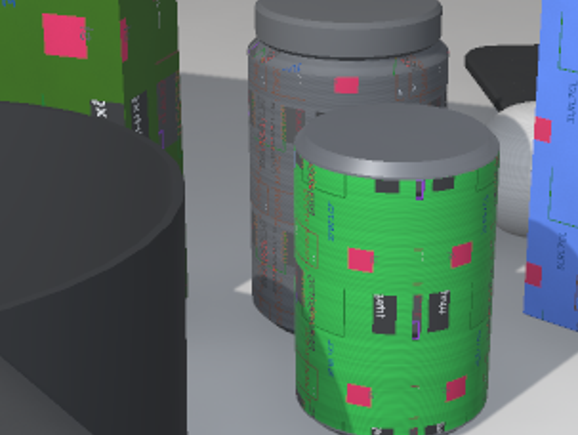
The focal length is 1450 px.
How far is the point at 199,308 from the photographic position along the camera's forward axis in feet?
2.090

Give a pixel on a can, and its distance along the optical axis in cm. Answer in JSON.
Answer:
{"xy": [393, 269], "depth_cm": 49.7}

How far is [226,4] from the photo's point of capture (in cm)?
114.9

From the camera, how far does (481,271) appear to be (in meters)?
0.514

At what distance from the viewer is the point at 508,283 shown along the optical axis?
2.158 ft

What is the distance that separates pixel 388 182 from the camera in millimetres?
485

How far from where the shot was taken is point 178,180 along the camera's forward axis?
0.458 metres

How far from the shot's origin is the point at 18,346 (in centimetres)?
37.8

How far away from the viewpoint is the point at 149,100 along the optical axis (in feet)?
1.916
